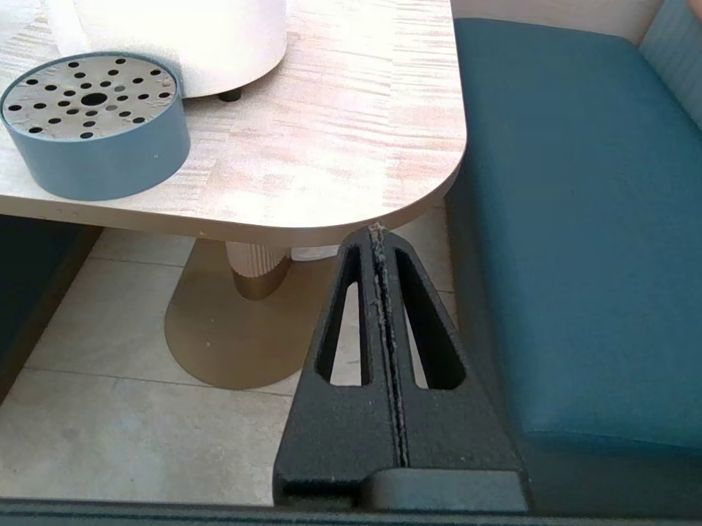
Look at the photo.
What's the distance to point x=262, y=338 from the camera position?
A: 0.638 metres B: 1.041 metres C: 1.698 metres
B
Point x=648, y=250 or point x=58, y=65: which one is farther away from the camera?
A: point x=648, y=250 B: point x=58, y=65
A
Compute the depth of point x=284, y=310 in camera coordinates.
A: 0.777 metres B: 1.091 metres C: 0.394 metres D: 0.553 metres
B
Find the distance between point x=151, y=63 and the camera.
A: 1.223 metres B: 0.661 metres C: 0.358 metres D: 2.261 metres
C
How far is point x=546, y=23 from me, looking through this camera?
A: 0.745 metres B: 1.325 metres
B
